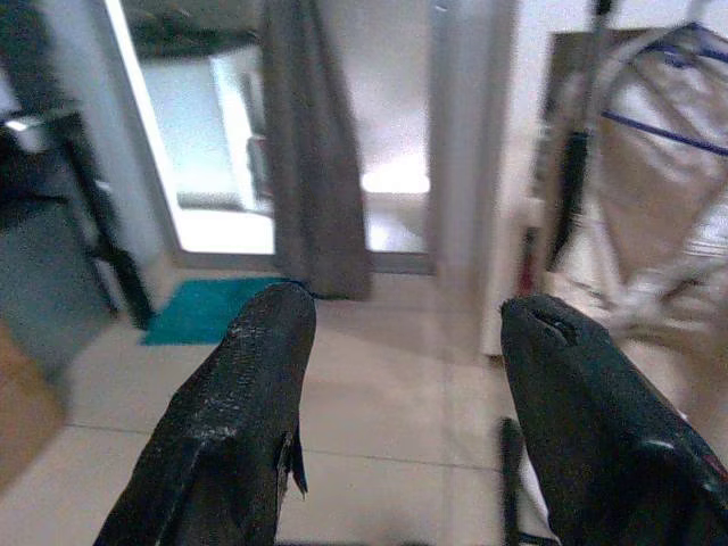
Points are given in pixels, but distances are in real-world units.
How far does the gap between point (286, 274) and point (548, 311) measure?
4.229 feet

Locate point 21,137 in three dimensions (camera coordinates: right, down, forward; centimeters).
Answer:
(-70.2, -27.9, 93.8)

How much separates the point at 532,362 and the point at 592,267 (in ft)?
1.75

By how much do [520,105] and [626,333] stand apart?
510 mm

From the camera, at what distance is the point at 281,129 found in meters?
1.13

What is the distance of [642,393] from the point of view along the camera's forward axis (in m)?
0.07

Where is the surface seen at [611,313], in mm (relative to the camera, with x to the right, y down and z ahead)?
(263, 42, 501)

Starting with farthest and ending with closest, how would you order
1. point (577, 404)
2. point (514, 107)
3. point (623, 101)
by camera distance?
1. point (514, 107)
2. point (623, 101)
3. point (577, 404)

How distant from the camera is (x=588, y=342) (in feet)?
0.25

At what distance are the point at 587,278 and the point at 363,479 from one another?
2.050 feet

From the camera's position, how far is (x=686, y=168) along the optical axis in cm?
46.6

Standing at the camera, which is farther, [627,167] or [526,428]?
[627,167]

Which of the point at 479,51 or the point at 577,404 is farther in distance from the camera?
the point at 479,51

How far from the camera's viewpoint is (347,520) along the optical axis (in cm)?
87.5

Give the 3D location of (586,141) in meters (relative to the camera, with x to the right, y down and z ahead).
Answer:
(0.246, -0.149, 0.520)

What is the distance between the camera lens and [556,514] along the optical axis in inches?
2.97

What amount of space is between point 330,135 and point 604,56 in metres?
0.72

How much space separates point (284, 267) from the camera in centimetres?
133.6

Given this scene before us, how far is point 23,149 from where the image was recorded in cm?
95.0

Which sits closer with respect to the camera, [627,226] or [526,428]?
[526,428]

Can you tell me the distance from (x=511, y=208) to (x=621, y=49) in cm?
47.8

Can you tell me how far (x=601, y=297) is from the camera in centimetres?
54.9

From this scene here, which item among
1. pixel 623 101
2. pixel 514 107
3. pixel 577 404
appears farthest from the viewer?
pixel 514 107
